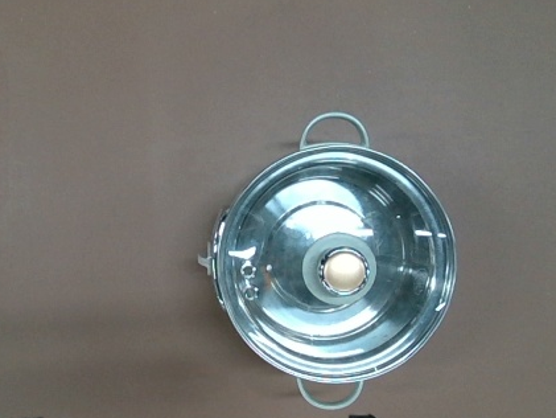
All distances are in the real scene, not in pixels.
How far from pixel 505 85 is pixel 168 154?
43.0 centimetres

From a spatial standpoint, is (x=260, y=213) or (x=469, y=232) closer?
(x=260, y=213)

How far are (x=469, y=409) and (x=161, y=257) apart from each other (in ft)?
1.44

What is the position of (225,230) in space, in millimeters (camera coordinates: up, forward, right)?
(-23, 531, -56)

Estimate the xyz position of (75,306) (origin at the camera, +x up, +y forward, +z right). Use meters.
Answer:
(-0.126, 0.637, -0.262)

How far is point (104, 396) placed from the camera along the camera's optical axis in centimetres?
63.6

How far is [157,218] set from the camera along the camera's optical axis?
64.5 centimetres

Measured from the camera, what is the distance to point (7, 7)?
2.097 ft

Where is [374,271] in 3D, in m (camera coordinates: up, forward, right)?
(-0.060, 0.492, 0.090)

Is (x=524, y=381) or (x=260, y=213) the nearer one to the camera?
(x=260, y=213)

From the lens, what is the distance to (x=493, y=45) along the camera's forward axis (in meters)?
0.67

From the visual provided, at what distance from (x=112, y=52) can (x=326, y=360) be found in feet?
1.50

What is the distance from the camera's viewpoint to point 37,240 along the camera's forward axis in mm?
635

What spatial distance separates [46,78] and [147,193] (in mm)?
197

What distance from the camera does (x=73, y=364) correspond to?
635mm

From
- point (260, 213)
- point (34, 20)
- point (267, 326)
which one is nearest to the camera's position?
point (267, 326)

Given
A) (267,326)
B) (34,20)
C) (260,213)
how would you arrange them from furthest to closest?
(34,20) > (260,213) > (267,326)

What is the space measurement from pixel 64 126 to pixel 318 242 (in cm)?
37.1

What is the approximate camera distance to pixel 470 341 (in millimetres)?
663

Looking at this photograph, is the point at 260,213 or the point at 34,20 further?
the point at 34,20

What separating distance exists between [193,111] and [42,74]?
200 mm

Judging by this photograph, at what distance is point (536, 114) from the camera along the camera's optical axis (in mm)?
672

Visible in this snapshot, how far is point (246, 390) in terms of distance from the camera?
646 millimetres
